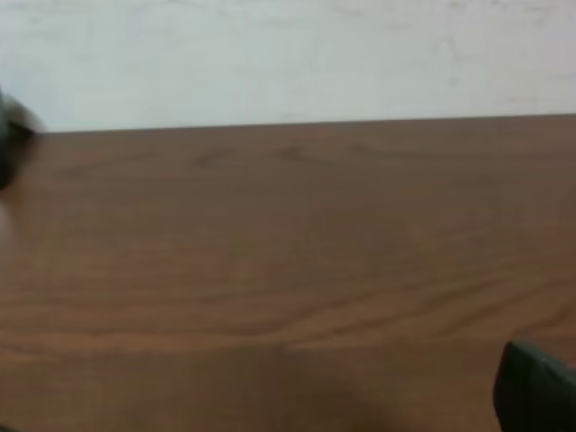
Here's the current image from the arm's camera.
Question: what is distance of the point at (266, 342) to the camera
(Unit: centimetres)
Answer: Approximately 32.8 centimetres.

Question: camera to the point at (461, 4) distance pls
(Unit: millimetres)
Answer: It's about 560 millimetres away.

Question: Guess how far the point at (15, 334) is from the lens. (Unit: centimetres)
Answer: I'd say 32.1 centimetres.

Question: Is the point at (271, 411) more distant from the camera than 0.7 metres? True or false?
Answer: False.

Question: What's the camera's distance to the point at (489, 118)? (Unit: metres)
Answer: I'd say 0.632 metres.

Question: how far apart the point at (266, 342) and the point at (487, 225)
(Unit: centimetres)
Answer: It's about 22.2 centimetres.

